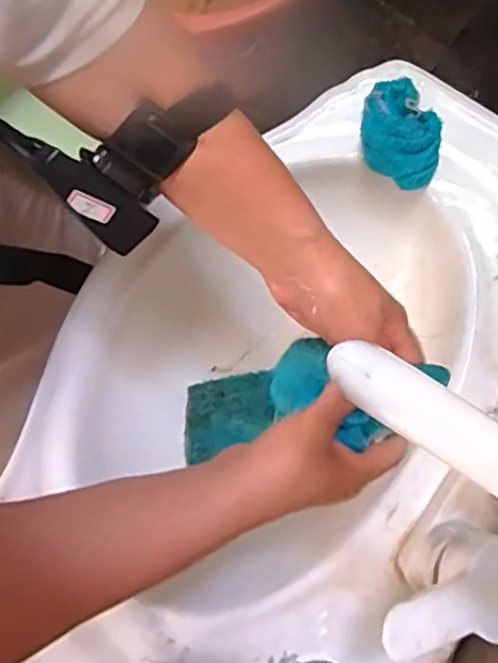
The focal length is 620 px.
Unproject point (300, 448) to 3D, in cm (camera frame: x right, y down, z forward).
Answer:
(3.4, 6.5, 39.0)

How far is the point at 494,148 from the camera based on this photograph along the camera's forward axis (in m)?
0.53

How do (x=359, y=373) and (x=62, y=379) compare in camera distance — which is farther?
(x=62, y=379)

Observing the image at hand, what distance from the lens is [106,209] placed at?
0.35 metres

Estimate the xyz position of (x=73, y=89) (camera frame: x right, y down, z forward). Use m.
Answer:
(-0.087, -0.121, 0.310)

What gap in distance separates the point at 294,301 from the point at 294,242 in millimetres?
42

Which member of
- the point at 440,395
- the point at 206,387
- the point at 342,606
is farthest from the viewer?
the point at 206,387

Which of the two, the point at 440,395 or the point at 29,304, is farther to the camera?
the point at 29,304

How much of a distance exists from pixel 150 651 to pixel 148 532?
0.739 ft

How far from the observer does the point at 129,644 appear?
55.8cm

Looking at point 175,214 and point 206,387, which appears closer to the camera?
point 175,214

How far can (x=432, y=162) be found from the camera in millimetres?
509

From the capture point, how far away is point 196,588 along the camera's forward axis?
1.851 ft

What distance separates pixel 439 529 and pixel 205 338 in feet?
0.92

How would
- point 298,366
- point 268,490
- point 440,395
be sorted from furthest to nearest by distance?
point 298,366, point 268,490, point 440,395

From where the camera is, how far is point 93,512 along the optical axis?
37.3 cm

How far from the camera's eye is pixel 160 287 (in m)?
0.59

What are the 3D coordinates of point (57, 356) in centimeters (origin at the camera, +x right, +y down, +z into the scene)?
(-14.8, 1.2, 55.8)

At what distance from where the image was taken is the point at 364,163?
1.825ft

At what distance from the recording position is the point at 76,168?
13.36 inches

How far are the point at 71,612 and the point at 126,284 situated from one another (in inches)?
11.06

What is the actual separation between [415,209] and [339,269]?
228 millimetres

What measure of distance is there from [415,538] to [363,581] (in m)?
0.07
